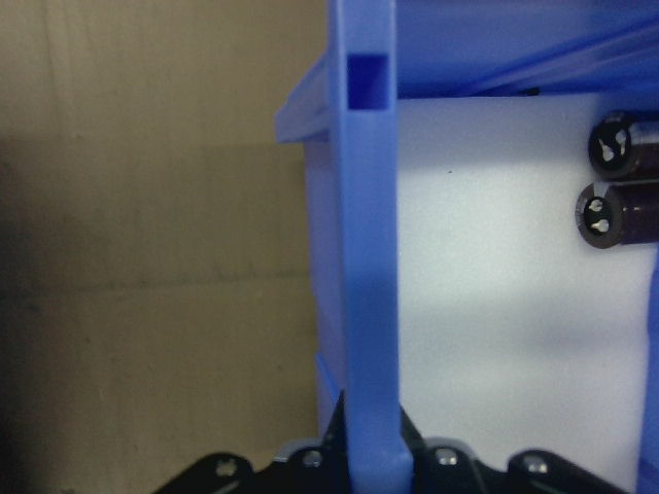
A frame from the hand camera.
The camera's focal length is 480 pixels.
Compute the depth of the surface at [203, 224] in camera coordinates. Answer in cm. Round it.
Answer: roughly 28 cm
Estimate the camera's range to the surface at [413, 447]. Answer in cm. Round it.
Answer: roughly 12 cm
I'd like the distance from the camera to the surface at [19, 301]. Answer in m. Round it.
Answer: roughly 0.27 m
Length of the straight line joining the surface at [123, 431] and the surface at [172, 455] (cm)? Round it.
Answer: roughly 3 cm
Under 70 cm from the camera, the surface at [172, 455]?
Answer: yep
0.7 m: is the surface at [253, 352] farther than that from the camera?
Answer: nope
